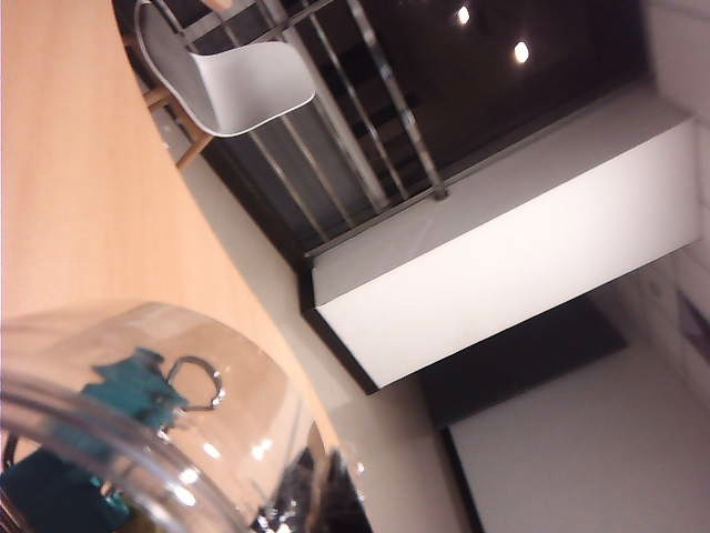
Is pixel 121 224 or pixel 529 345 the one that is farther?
pixel 529 345

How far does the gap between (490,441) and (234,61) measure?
4240 mm

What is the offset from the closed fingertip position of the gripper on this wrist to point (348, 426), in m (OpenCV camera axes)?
(-0.062, 0.882, 2.771)

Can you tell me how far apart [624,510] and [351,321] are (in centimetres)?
284.1

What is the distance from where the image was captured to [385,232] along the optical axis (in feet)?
10.349

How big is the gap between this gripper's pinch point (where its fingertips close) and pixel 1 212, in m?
0.295

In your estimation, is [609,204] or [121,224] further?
[609,204]

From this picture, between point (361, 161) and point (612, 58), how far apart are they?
5.125ft

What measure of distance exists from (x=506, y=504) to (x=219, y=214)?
11.890 ft

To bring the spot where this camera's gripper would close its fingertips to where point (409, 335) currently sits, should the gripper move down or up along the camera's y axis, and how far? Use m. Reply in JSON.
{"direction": "down", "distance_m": 0.416}

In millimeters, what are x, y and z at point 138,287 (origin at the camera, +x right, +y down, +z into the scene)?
(-171, 17, 387)

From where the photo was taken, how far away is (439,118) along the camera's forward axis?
2990 mm

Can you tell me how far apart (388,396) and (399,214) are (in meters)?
1.574

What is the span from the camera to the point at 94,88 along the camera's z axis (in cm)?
46.9

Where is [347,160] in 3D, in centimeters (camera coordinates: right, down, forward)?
(-8.1, -62.2, 300.1)

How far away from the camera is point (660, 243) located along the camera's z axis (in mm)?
3083

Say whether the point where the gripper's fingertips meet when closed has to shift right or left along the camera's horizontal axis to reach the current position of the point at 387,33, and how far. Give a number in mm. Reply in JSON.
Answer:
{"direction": "right", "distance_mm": 147}

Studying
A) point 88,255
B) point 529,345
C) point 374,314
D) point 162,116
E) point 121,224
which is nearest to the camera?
point 88,255

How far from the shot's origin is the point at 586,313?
507.4cm

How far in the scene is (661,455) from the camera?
412.5 cm

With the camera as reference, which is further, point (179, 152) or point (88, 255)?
point (179, 152)

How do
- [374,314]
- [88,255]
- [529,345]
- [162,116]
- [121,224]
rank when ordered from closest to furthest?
1. [88,255]
2. [121,224]
3. [162,116]
4. [374,314]
5. [529,345]

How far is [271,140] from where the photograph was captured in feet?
9.315

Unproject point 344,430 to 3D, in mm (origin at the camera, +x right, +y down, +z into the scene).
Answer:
(-93, 904, 2765)

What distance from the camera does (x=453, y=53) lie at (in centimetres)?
279.3

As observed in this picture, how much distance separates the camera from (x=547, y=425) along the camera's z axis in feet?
15.526

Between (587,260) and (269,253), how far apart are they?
1.925m
